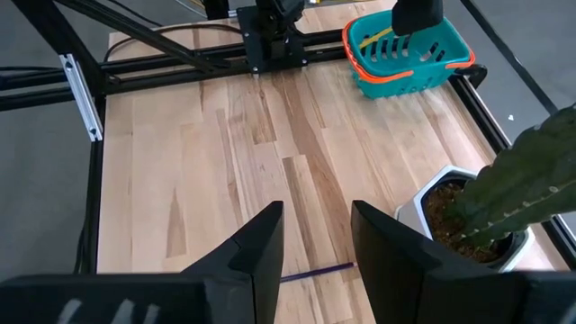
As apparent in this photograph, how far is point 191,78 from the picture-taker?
61.7 cm

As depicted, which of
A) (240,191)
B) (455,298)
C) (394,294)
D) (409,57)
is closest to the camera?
(455,298)

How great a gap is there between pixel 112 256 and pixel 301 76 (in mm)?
490

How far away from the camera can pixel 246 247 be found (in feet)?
0.223

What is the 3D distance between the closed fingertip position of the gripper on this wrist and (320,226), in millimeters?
389

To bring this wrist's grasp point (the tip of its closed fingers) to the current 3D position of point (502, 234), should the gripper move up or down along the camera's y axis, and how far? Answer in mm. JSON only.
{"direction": "down", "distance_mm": 57}

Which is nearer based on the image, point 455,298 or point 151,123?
point 455,298

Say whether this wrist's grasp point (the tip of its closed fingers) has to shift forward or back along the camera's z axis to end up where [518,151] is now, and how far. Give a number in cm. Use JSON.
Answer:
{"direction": "forward", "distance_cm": 12.7}

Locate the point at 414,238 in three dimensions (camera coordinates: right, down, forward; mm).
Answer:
(31, 20, 75)

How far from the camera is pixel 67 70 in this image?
1.666 ft

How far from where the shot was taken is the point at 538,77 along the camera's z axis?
1.882 meters

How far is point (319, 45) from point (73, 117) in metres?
0.566

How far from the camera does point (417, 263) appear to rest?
62 mm

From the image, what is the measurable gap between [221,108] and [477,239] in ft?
1.591

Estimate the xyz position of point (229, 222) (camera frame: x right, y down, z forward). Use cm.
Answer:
(-10.6, 10.0, 48.4)

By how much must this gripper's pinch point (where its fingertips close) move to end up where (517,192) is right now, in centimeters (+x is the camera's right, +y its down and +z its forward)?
(17.9, 0.7, 13.6)

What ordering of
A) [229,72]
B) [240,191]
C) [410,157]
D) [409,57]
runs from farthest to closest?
[409,57] > [229,72] > [410,157] > [240,191]

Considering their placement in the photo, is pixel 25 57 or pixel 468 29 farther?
pixel 468 29

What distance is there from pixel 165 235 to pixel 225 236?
0.317 ft

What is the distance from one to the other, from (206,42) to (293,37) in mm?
205

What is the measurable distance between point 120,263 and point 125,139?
22.8cm

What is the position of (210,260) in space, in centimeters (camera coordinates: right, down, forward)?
(-1.8, 2.1, 6.2)

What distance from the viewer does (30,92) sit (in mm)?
578

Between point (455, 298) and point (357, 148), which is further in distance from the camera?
point (357, 148)

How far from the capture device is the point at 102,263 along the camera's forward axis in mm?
445

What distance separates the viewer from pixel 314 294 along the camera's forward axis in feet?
1.433

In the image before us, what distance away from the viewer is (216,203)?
498 mm
